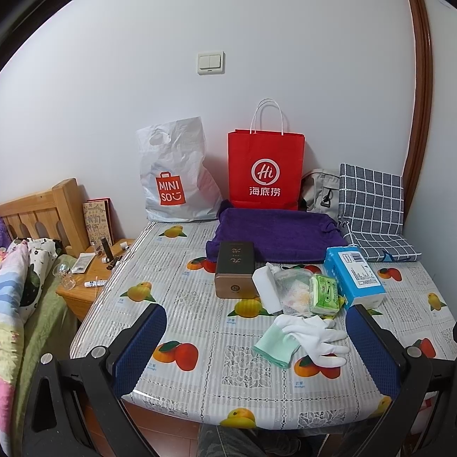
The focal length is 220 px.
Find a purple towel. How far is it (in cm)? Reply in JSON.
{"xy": [282, 235], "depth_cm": 62.3}
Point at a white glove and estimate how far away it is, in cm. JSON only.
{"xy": [313, 332], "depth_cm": 33.0}
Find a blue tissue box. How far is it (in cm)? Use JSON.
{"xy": [360, 286], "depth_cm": 39.6}
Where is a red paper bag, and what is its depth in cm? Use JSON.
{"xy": [264, 161], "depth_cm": 60.9}
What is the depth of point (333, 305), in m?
0.368
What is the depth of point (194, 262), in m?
0.519
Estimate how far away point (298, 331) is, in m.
0.340
